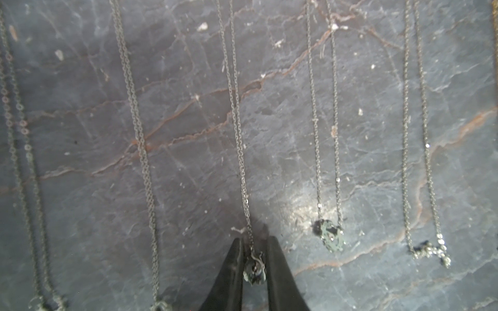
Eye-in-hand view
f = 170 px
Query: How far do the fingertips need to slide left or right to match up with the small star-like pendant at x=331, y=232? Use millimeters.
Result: right by 47
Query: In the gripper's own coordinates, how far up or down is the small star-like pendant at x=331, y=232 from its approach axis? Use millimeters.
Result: up by 2
